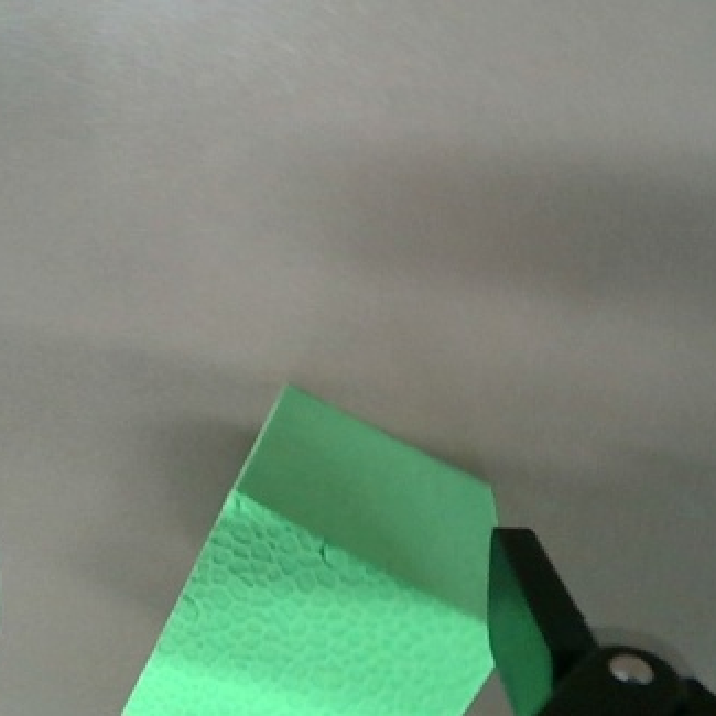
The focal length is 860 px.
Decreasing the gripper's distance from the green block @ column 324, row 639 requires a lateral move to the right.
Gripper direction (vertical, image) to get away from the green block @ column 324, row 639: up.
